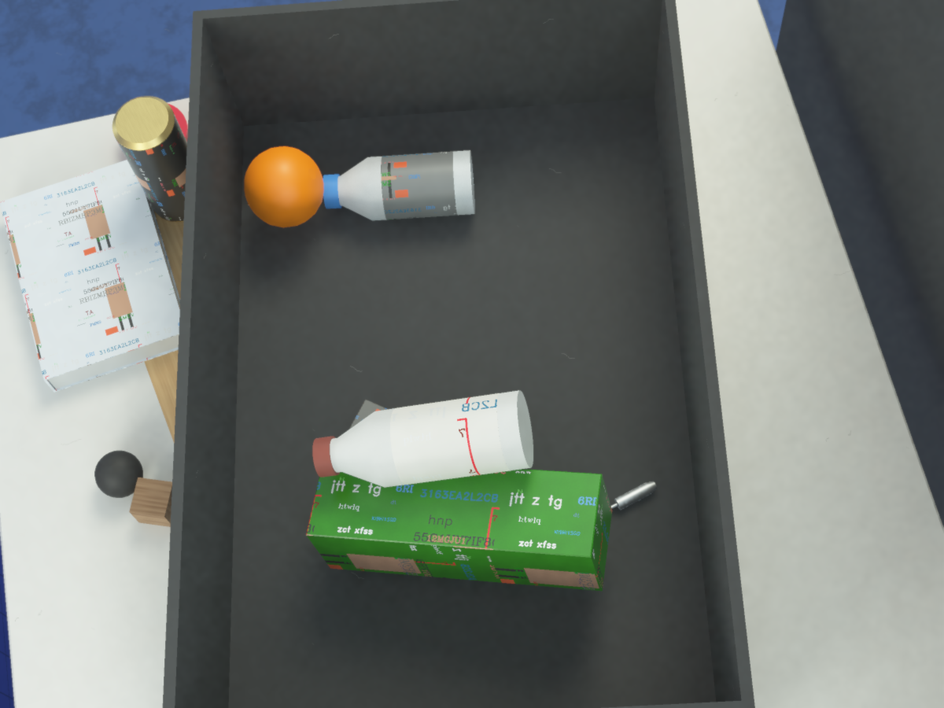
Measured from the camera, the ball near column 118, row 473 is 4.0 feet away.
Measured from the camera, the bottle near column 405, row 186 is 4.3 feet away.
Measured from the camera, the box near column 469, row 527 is 3.7 feet away.
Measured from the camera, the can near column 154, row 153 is 4.1 feet away.
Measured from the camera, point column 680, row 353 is 4.2 feet away.
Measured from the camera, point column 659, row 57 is 4.3 feet away.
